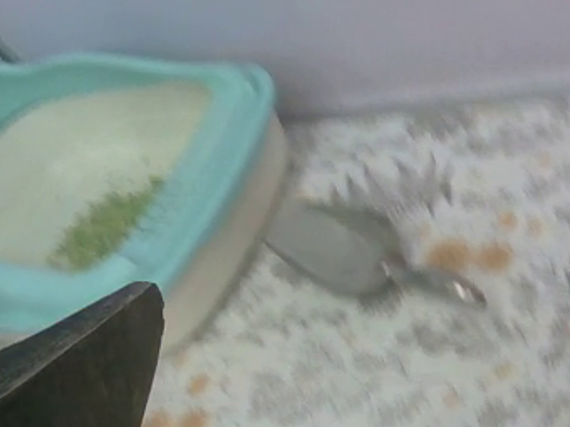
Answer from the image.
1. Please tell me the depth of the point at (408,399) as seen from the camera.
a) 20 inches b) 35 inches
a) 20 inches
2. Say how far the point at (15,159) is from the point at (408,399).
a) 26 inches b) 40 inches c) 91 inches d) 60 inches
a) 26 inches
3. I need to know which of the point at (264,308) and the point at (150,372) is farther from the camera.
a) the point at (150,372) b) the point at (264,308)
b) the point at (264,308)
